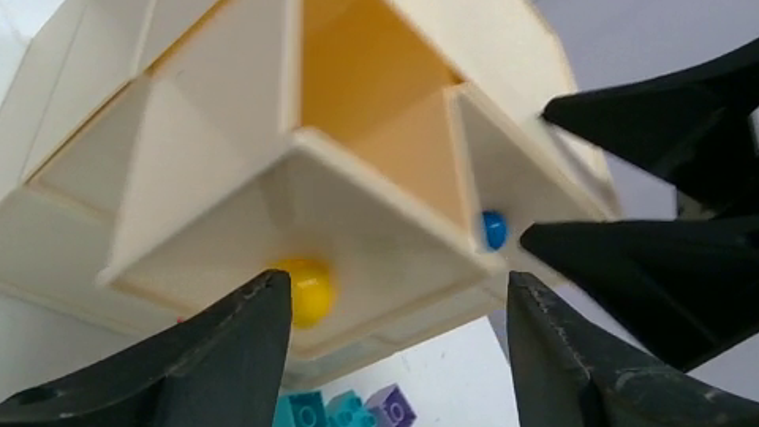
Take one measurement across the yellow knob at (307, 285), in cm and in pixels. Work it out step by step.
True size ≈ 1.7 cm
Edges: (299, 259), (319, 321)
Apparent size = √((319 - 299)² + (321 - 259)²) = 65 px
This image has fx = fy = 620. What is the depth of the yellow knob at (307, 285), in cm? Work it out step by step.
Depth = focal length · true size / apparent size = 620 · 1.7 / 65 = 16.2 cm
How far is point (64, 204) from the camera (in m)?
0.24
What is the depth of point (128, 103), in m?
0.20
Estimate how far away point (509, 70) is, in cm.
27.4
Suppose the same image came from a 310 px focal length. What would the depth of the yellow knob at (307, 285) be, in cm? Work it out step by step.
Depth = focal length · true size / apparent size = 310 · 1.7 / 65 = 8.1 cm
